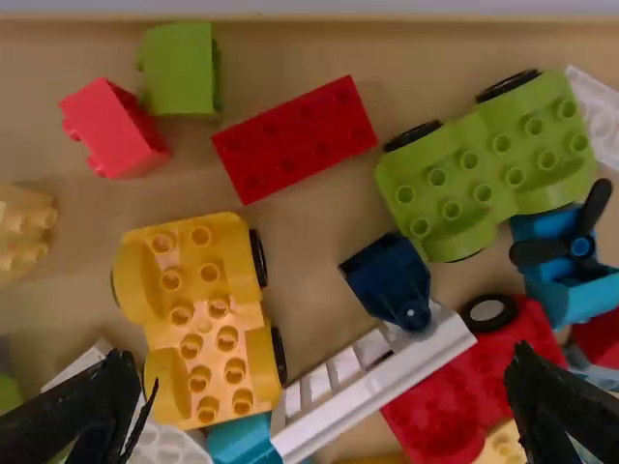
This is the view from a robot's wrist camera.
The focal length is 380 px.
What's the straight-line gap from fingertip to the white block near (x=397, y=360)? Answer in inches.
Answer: 3.2 inches
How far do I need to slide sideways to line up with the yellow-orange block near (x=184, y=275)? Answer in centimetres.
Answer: left by 5.9 centimetres
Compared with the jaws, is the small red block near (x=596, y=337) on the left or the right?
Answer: right
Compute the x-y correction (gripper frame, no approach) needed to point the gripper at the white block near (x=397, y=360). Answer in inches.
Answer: right by 1.3 inches, down by 1.9 inches
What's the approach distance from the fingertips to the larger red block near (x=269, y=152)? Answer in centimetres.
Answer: 9.3 centimetres
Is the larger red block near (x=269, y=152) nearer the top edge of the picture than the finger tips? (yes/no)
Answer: yes
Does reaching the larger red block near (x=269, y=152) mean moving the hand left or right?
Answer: left
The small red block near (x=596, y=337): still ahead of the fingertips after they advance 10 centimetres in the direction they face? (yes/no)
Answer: no
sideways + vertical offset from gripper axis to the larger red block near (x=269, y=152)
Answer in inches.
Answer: left by 0.8 inches, up by 1.3 inches
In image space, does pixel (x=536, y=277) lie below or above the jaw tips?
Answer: above
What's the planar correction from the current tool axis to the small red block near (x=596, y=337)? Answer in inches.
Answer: right by 5.9 inches, down by 2.6 inches
